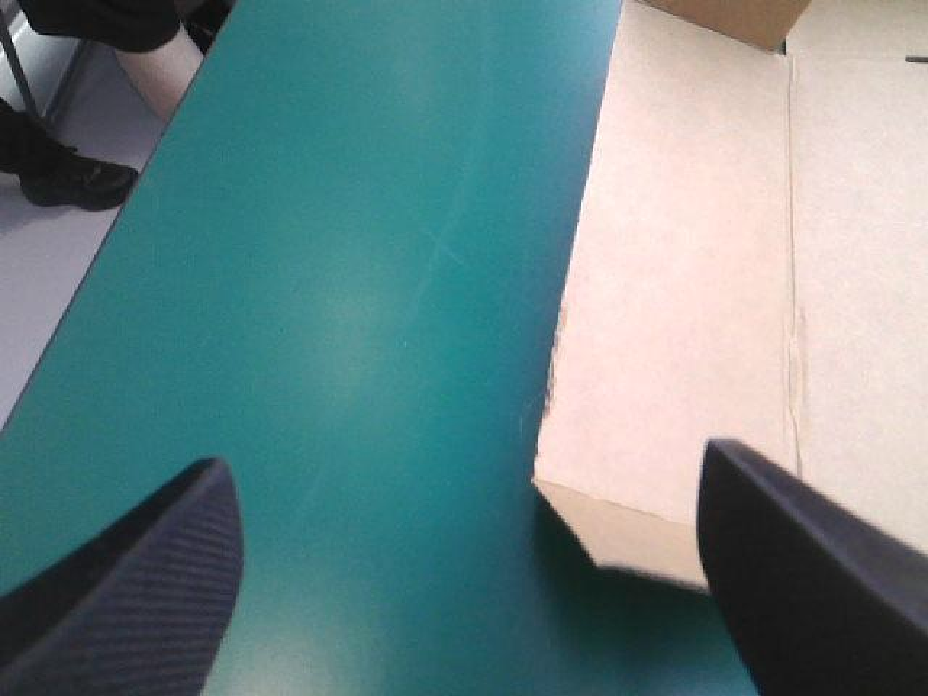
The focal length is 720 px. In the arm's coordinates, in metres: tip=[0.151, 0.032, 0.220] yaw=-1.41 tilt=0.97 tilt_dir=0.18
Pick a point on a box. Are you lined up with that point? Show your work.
Box: at (746, 303)
Spot straight below the gripper: (484, 664)
Offset right in the picture ≈ 0.122 m
Offset up in the picture ≈ 0.138 m
Picture right, in the arm's axes = (cos(yaw), sin(yaw)) = (cos(-1.41), sin(-1.41)) = (0.160, -0.987)
Picture up, in the arm's axes = (-sin(yaw), cos(yaw)) = (0.987, 0.160)
Move = offset right * picture right + offset up * picture up = 0.122 * (0.160, -0.987) + 0.138 * (0.987, 0.160) = (0.156, -0.098) m
New position = tip + move = (0.151, 0.032) + (0.156, -0.098) = (0.307, -0.066) m
Length of the move = sqrt(0.156^2 + (-0.098)^2) = 0.184 m
Lined up (within 0.02 m)? 0.184 >= 0.02, so no
